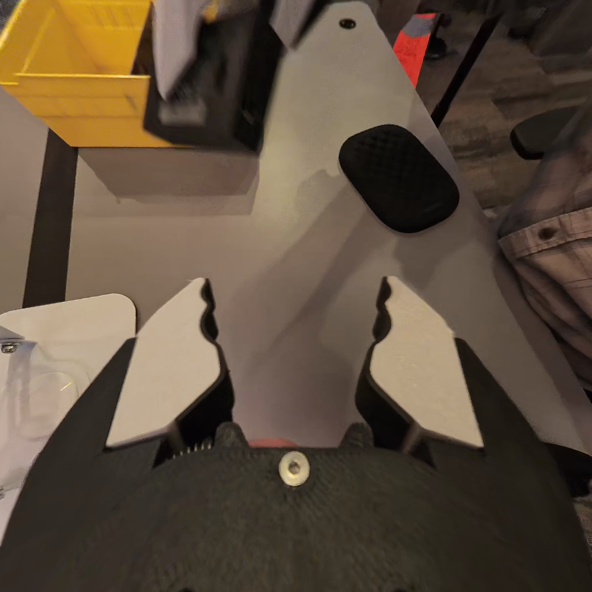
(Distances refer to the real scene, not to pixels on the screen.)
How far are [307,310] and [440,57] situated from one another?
2.29m

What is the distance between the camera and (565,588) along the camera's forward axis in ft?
0.13

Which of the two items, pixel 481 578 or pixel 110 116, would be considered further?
pixel 110 116

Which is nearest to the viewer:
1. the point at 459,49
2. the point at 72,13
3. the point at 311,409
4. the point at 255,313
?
the point at 311,409

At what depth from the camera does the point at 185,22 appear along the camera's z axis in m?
0.11

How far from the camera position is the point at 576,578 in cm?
4.0

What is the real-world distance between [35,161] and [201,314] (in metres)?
0.49

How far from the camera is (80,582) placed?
0.04 meters

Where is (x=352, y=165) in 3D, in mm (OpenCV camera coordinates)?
(83, -192, 366)

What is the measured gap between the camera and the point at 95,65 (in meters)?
0.43

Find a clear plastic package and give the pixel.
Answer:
(49, 396)

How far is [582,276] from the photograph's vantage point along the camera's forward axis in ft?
0.83

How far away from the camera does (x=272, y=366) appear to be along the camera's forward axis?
283 mm

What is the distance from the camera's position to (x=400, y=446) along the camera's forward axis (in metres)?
0.07

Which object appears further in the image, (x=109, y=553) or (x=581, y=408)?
(x=581, y=408)

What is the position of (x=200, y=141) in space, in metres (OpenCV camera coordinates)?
(-0.053, -0.086, 0.138)

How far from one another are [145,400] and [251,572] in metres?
0.04

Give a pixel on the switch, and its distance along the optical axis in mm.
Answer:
(208,96), 123 mm

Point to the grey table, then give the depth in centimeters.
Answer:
(192,249), 32.9 centimeters

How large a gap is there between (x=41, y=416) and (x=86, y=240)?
0.21 m

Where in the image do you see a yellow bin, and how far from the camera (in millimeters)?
[80, 64], 398 millimeters
